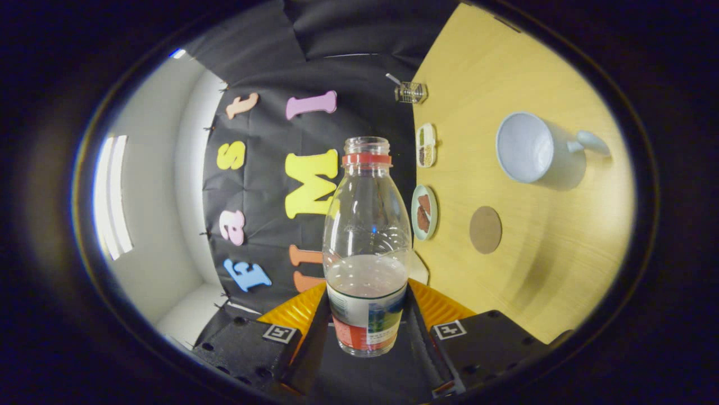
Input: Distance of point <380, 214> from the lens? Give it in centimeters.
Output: 10.1 centimeters.
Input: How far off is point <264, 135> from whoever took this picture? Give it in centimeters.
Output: 74.8 centimeters.
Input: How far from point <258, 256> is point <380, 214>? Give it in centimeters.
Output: 103.9 centimeters.
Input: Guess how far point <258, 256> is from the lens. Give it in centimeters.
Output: 88.1 centimeters.
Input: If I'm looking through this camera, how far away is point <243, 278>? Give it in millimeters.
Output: 909 millimeters.
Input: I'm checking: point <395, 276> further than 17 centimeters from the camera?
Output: No.
